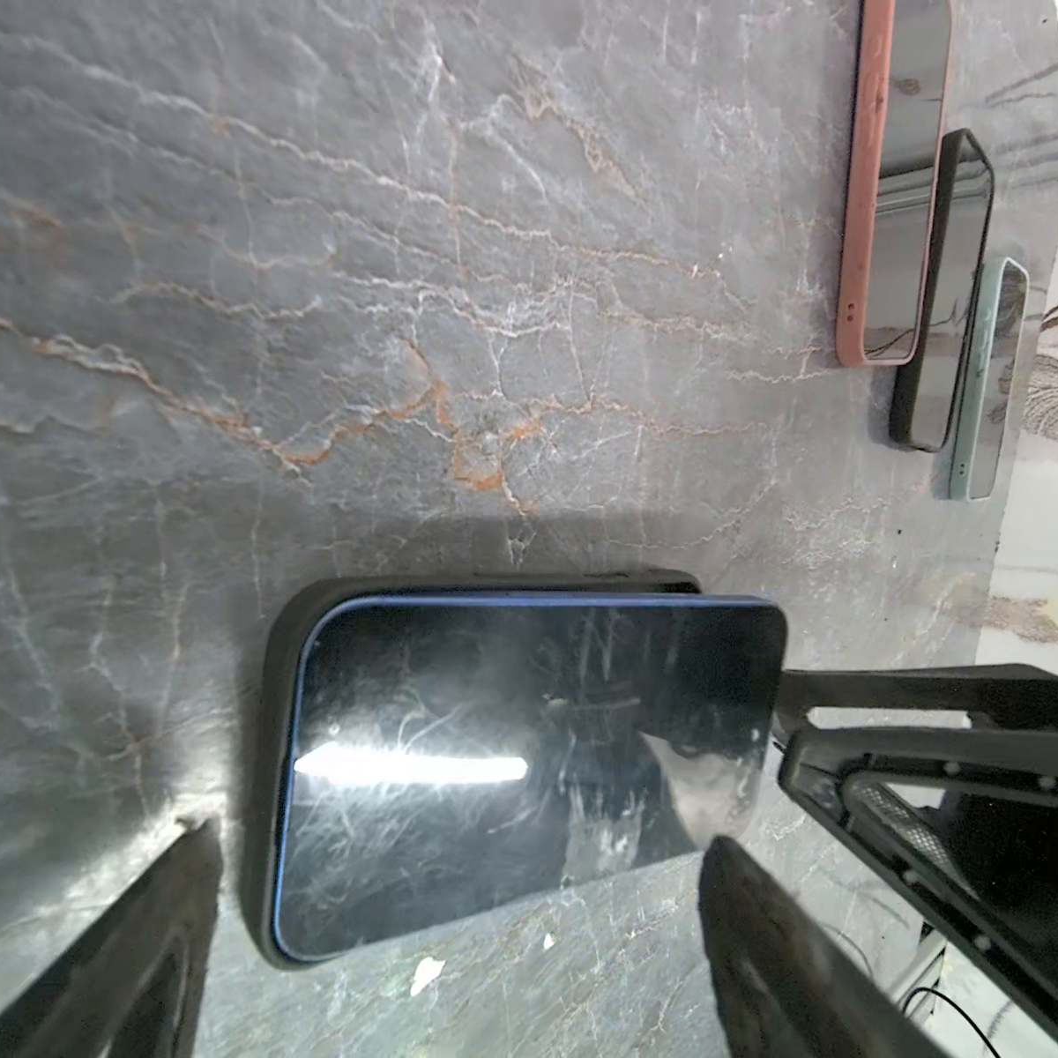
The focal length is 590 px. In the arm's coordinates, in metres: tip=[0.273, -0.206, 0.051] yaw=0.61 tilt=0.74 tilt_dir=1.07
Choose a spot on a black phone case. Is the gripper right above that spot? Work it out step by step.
Black phone case: at (273, 733)
Spot straight below the gripper: (353, 773)
Error right in the image: about -0.015 m
Error up in the image: about 0.010 m
Image right, in the arm's axes = (cos(yaw), sin(yaw)) = (cos(0.61), sin(0.61)) = (0.820, 0.573)
Image up, in the arm's axes = (-sin(yaw), cos(yaw)) = (-0.573, 0.820)
Move = error right * image right + error up * image up = -0.015 * (0.820, 0.573) + 0.010 * (-0.573, 0.820) = (-0.018, 0.000) m
Goal = tip + move = (0.273, -0.206) + (-0.018, 0.000) = (0.255, -0.206) m
Distance to move = sqrt((-0.018)^2 + 0.000^2) = 0.018 m
Lined up (within 0.02 m)? 0.018 < 0.02, so yes
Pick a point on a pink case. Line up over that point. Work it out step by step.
Pink case: at (855, 229)
Spot straight below the gripper: (353, 773)
Error right in the image: about 0.243 m
Error up in the image: about 0.139 m
Image right, in the arm's axes = (cos(yaw), sin(yaw)) = (cos(0.61), sin(0.61)) = (0.820, 0.573)
Image up, in the arm's axes = (-sin(yaw), cos(yaw)) = (-0.573, 0.820)
Move = error right * image right + error up * image up = 0.243 * (0.820, 0.573) + 0.139 * (-0.573, 0.820) = (0.120, 0.253) m
Goal = tip + move = (0.273, -0.206) + (0.120, 0.253) = (0.393, 0.047) m
Distance to move = sqrt(0.120^2 + 0.253^2) = 0.280 m
Lined up before the move (within 0.02 m)? 0.280 >= 0.02, so no
